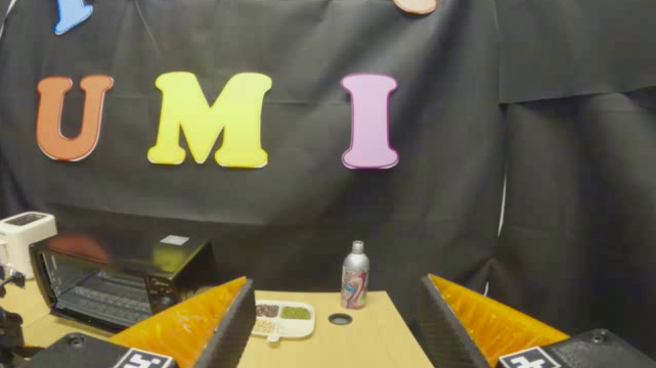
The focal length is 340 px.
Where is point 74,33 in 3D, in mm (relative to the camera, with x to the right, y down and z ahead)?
(-867, -548, 742)

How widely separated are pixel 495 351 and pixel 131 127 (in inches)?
40.30

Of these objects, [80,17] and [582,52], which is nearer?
[582,52]

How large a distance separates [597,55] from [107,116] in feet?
4.438

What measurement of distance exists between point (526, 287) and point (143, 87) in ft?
4.363

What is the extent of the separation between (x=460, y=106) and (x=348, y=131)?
369mm

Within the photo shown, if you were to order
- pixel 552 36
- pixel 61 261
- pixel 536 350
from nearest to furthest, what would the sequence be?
1. pixel 536 350
2. pixel 61 261
3. pixel 552 36

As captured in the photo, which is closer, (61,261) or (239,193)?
(61,261)

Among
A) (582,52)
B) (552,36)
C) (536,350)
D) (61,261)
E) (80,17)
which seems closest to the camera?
(536,350)

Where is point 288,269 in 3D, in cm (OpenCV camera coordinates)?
(-11.8, 29.1, 94.9)

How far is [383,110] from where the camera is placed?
92.6 centimetres

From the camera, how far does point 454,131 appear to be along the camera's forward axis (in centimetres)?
95.3

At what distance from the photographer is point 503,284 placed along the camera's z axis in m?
0.915

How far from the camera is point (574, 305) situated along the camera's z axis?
606mm

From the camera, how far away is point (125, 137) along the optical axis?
2.761 ft

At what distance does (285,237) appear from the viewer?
93.5cm

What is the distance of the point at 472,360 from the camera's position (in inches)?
3.15

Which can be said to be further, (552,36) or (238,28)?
(238,28)

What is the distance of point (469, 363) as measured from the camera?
81mm

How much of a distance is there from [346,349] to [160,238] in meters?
0.475

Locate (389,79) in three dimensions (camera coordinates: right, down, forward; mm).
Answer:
(182, -349, 916)

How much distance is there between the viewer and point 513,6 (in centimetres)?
79.0

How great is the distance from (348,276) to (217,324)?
0.676 metres
